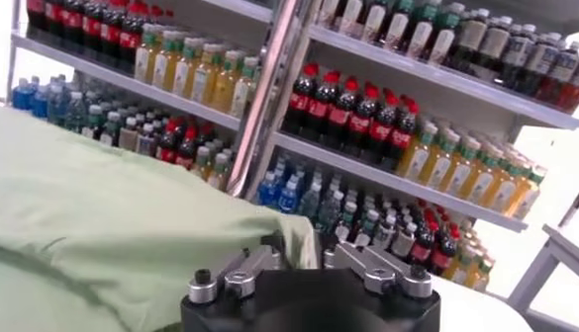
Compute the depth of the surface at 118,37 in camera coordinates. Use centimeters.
111.4 centimeters
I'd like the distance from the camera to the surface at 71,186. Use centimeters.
30.7 centimeters
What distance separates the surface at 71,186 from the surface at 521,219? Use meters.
1.231 meters
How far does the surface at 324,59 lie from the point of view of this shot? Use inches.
51.5 inches
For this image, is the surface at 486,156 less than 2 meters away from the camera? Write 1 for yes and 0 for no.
1
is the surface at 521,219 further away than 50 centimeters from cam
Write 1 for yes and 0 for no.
1
